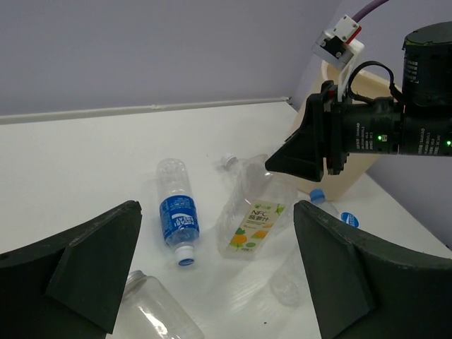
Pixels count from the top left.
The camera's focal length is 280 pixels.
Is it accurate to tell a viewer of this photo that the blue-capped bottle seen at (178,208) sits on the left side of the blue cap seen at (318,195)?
Yes.

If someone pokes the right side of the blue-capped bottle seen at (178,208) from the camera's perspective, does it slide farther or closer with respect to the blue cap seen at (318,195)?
Farther.

